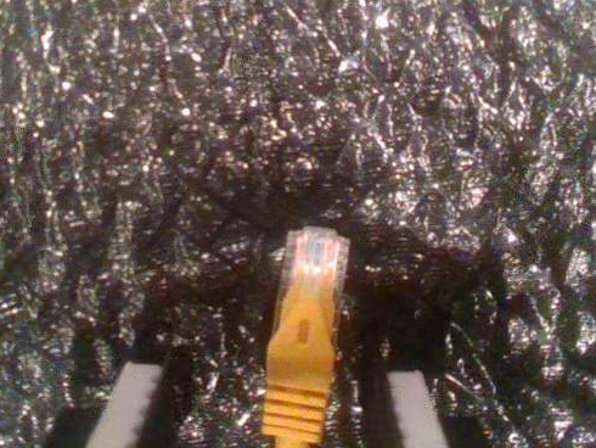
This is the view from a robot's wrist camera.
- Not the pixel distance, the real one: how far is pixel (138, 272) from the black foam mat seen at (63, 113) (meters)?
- 0.033 meters
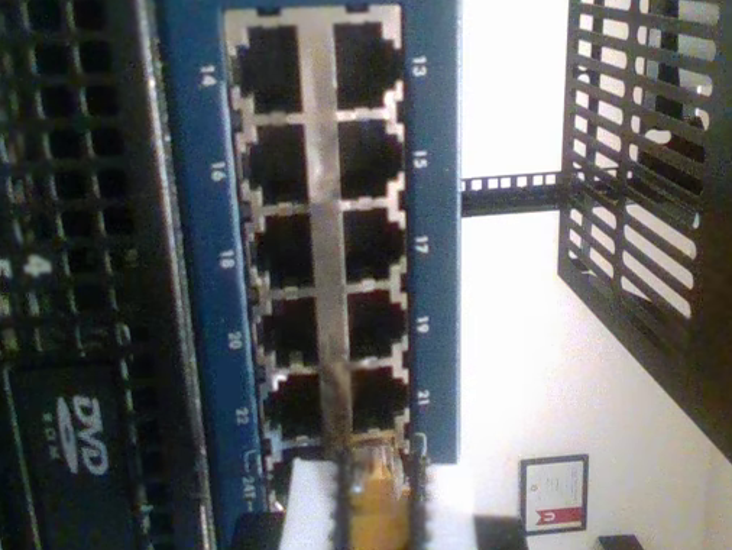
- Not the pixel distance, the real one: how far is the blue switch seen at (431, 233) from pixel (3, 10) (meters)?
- 0.070 meters
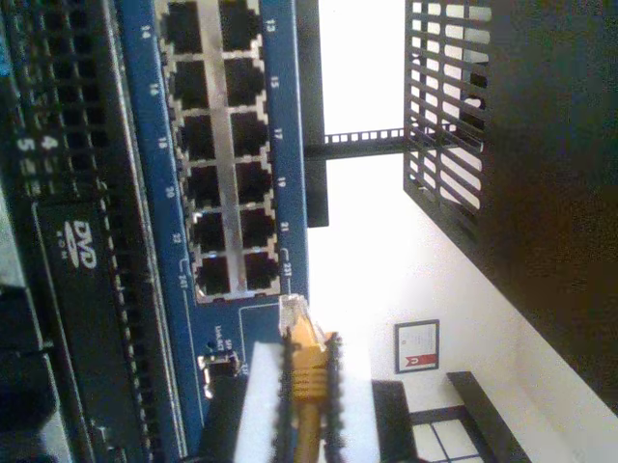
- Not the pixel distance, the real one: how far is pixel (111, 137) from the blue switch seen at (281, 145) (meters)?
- 0.046 meters
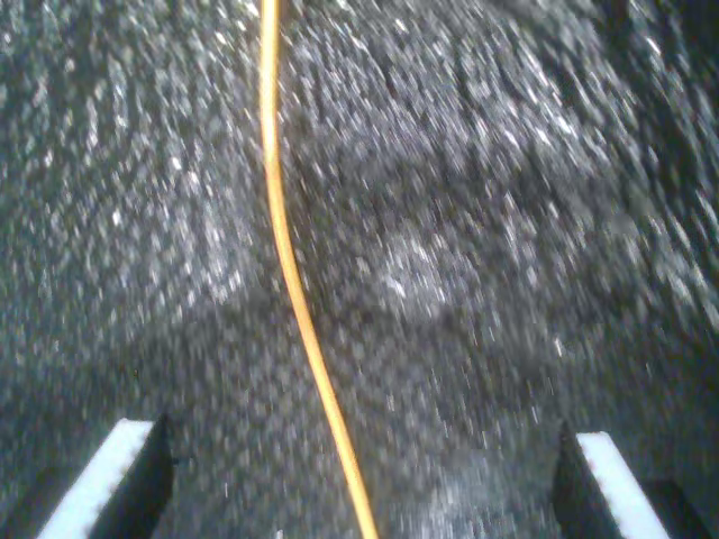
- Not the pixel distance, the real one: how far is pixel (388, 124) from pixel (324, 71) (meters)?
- 0.036 meters
